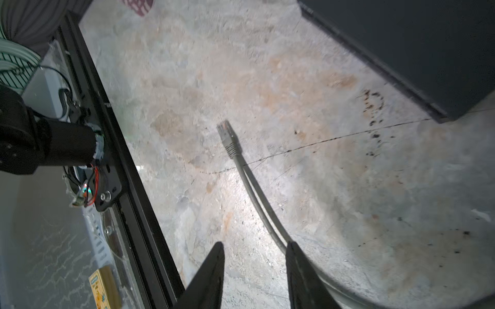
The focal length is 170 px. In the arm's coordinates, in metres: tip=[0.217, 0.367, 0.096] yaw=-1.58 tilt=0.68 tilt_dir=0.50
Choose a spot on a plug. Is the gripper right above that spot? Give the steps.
Plug: at (226, 137)
Where the gripper would land: (284, 214)
Gap right in the picture ≈ -0.068 m
Gap up in the picture ≈ 0.080 m
Picture right, in the arm's axes = (cos(yaw), sin(yaw)) = (cos(-1.58), sin(-1.58)) = (-0.009, -1.000)
Picture up, in the arm's axes = (-sin(yaw), cos(yaw)) = (1.000, -0.009)
Move = gap right × picture right + gap up × picture up = -0.068 × (-0.009, -1.000) + 0.080 × (1.000, -0.009) = (0.081, 0.067) m
Target = tip + move = (0.217, 0.367) + (0.081, 0.067) = (0.298, 0.434) m
Length of the move = √(0.081² + 0.067²) = 0.105 m
Lined up (within 0.02 m)? 0.105 ≥ 0.02, so no
